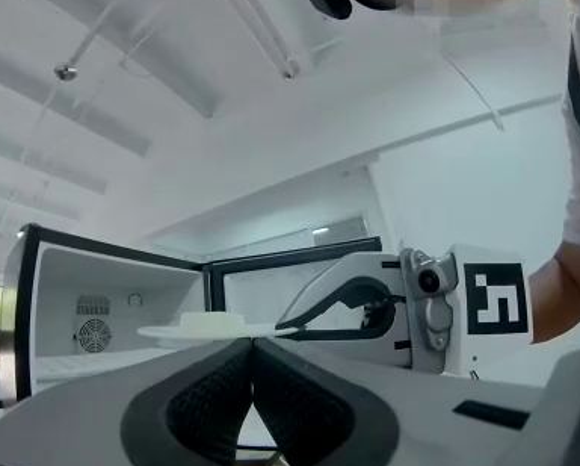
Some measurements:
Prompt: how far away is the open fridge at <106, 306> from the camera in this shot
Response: The open fridge at <106, 306> has a depth from the camera of 0.52 metres.

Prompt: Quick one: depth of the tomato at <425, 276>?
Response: There isn't a tomato in this view.

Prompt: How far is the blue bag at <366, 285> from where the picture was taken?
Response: This photo doesn't show any blue bag.

